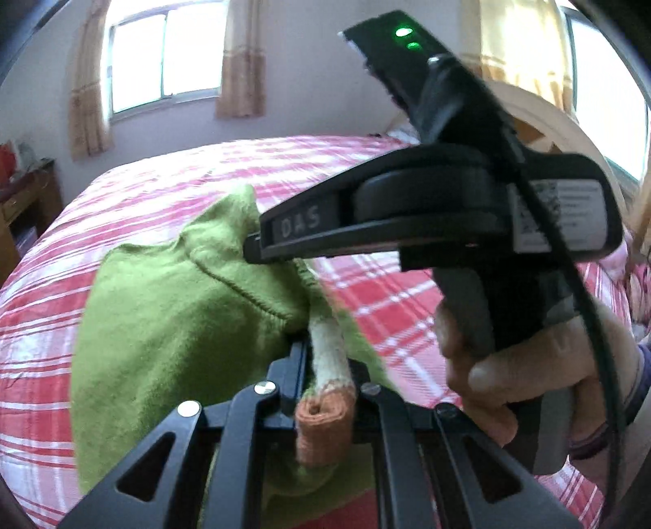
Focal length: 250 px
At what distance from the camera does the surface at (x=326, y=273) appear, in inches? Roughly 10.2in
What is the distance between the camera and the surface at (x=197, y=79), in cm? Roughly 125.1cm
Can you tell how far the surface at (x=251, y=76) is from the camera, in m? Roughly 1.281m
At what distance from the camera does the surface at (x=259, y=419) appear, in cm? Roughly 6.6cm
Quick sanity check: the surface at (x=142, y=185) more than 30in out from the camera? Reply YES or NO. NO
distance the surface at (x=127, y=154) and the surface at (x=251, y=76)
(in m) Roughly 1.061m
